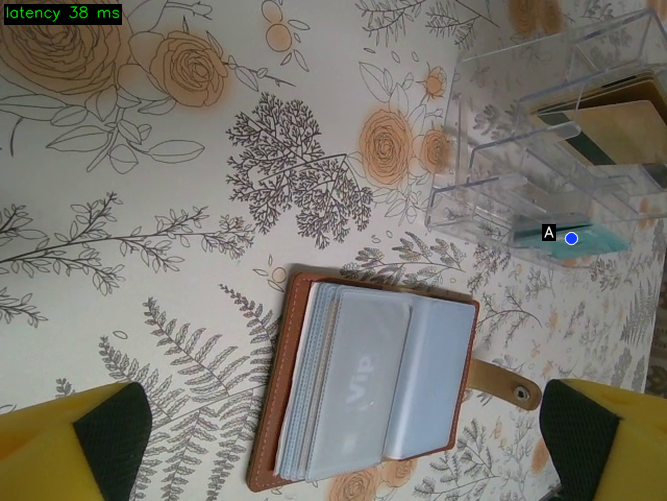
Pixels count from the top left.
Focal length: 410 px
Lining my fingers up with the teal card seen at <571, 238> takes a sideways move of 170 millimeters right.
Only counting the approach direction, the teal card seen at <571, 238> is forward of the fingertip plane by 201 millimeters.
